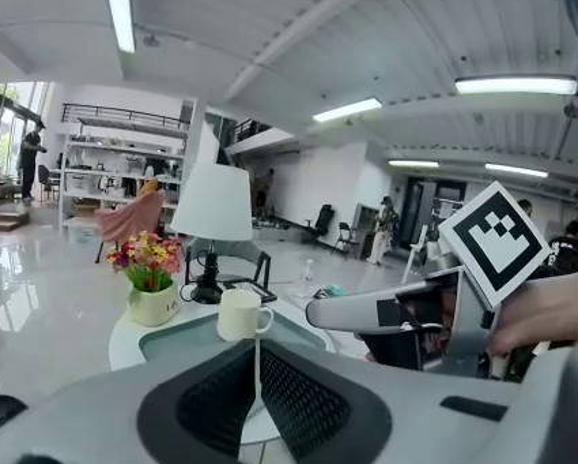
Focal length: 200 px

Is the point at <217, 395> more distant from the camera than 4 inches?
no
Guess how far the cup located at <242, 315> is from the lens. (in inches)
Its depth is about 14 inches.
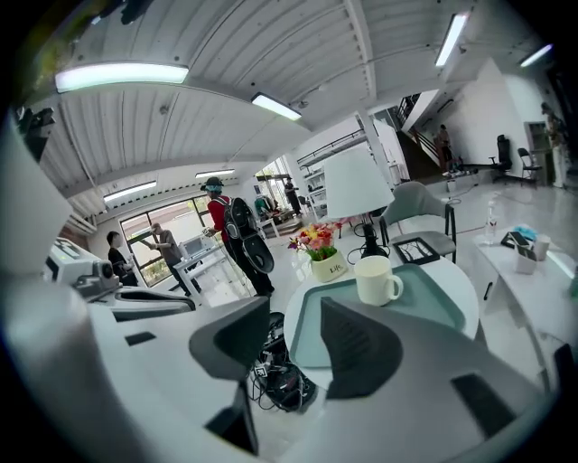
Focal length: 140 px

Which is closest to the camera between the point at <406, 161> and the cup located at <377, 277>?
It looks like the cup located at <377, 277> is nearer.
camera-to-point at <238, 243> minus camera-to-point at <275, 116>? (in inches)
My estimate is -38 inches.
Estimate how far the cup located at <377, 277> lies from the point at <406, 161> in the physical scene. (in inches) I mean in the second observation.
Just about 217 inches.
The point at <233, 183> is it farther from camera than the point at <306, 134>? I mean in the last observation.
yes
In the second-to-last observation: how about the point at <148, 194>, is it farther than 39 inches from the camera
yes
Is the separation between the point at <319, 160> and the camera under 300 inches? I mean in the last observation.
yes
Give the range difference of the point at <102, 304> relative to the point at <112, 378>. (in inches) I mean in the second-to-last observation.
By about 42 inches.
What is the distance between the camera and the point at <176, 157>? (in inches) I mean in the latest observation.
Looks like 89 inches.
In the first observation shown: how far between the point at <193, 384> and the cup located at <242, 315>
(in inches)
Just about 13 inches.
